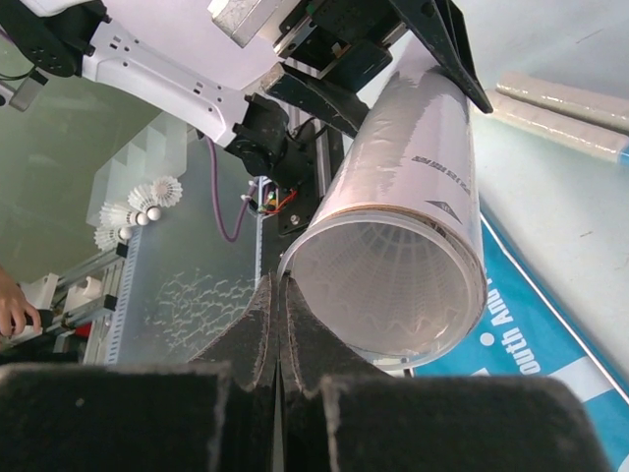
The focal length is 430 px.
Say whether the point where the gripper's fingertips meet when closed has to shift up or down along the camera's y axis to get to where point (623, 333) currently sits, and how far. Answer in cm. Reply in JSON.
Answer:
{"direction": "down", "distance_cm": 6.1}

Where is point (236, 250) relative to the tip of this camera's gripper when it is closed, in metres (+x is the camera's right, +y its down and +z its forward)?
(-0.115, 0.006, 0.530)

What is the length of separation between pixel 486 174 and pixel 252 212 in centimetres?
36.4

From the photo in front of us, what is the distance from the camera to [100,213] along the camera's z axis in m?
0.922

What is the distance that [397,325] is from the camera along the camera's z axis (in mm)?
153

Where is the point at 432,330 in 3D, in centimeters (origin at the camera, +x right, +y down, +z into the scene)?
(4.0, 3.2, 14.7)

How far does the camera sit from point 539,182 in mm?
448

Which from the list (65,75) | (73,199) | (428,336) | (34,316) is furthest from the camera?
(73,199)

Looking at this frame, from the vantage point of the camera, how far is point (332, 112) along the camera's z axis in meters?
0.301

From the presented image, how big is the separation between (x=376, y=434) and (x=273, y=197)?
2.148 feet

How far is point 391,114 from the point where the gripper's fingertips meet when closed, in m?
0.101

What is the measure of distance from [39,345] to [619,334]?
1.074m

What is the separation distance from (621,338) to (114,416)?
42.2 centimetres

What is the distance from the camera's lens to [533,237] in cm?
42.8

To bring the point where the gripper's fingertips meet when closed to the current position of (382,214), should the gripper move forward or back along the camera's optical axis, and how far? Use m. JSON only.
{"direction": "back", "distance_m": 0.020}

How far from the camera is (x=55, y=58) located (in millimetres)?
443

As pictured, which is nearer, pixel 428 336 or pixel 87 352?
pixel 428 336

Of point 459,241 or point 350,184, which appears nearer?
point 459,241

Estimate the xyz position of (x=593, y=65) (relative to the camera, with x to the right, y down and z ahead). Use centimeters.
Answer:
(29.5, -18.2, 47.0)

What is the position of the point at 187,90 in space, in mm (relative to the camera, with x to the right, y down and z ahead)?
(-157, -178, 508)

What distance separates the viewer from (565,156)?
0.444m

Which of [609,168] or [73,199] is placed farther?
[73,199]

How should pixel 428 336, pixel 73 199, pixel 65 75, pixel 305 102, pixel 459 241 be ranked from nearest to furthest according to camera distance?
pixel 459 241 < pixel 428 336 < pixel 305 102 < pixel 65 75 < pixel 73 199

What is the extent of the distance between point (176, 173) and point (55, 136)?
1.100 meters

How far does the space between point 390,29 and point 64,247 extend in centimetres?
214.2

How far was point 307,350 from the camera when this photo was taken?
8.4 cm

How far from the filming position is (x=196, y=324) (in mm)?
656
